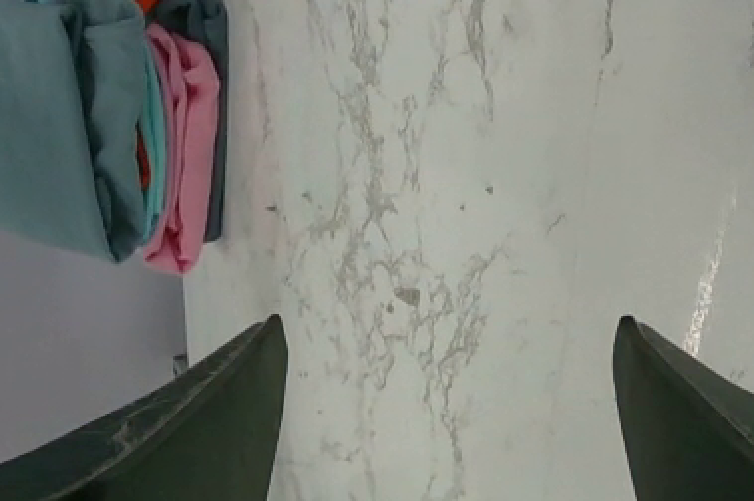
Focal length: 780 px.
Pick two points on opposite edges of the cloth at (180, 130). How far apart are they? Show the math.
Real size ≈ 18.9 cm
Edges: (177, 273), (183, 38)
Apparent size = √((183 - 177)² + (273 - 38)²) = 235 px
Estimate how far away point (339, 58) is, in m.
0.405
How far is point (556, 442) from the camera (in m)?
0.286
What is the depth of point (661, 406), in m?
0.117
